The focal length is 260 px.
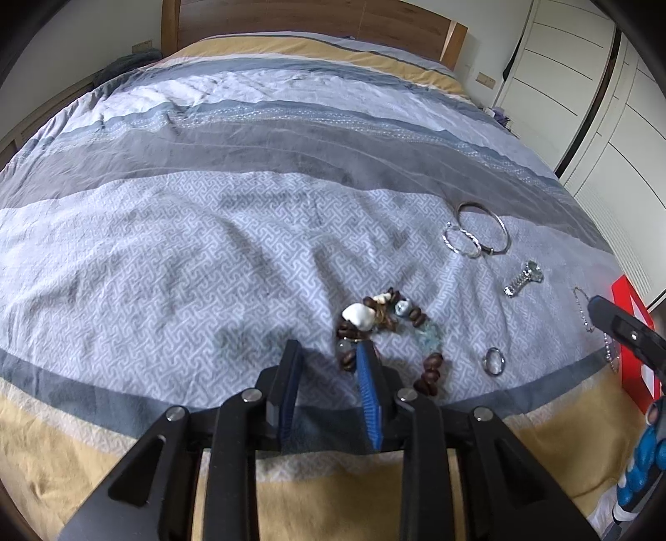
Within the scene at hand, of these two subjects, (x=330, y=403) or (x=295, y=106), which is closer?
(x=330, y=403)

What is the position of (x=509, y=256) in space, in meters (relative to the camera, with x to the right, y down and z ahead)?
(0.178, -0.023, 0.206)

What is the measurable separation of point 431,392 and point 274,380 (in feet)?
0.281

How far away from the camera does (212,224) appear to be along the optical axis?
157mm

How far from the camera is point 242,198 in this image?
178 millimetres

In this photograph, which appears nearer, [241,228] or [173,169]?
[241,228]

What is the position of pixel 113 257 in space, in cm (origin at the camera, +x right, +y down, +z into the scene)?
(-14.5, -1.5, 12.7)

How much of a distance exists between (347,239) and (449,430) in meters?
0.135

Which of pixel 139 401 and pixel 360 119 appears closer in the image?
pixel 139 401

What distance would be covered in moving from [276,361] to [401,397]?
0.063 m

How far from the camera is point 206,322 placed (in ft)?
0.392

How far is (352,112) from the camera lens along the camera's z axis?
35.1cm

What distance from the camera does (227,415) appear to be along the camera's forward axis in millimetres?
66

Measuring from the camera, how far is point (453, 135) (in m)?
0.385

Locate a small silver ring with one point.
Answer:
[494,360]

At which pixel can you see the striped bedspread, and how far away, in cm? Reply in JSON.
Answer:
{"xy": [208, 233], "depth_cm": 15.2}

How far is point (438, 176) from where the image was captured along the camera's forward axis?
0.259 meters

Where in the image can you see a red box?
(630,378)

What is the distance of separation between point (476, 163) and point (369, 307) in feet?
1.099

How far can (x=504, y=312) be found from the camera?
167 millimetres
